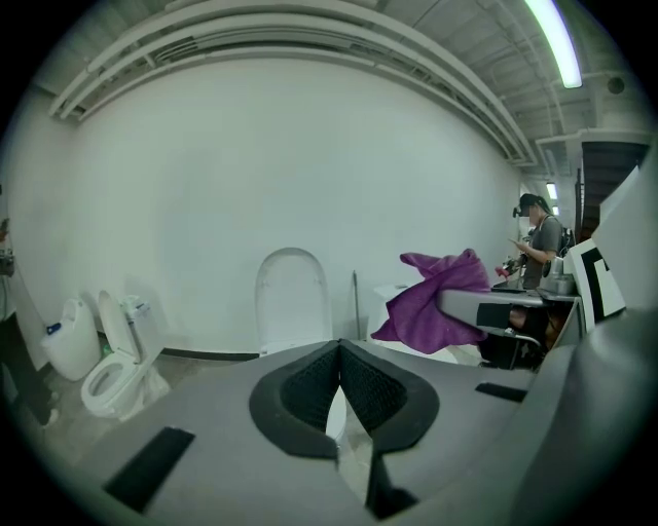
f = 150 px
Question: Estimate the camera's range to the spot at (442, 235).
Answer: 53.9 in

Question: Where along the depth axis is the spot at (358, 214), counting from the camera?
Answer: 44.3 in

Question: How far is the spot at (414, 153) from where the picture was taken?
Answer: 44.2 in

Question: How far into the scene is the spot at (364, 212), counting from the camera?
Answer: 44.6 in

